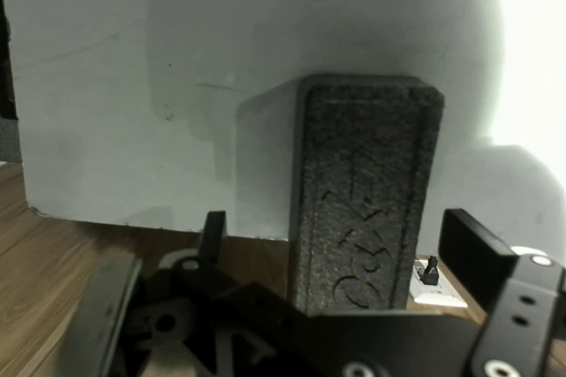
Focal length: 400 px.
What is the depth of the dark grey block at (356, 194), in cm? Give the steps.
Physical size: about 5.0 cm
Endpoints: (292, 191), (424, 199)
Apparent size = sqrt((424 - 292)^2 + (199 - 191)^2) = 132 px
Distance = focal length * physical size / apparent size = 400 * 5.0 / 132 = 15.2 cm
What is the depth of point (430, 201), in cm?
17.7
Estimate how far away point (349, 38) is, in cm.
16.0
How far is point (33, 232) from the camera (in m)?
0.727
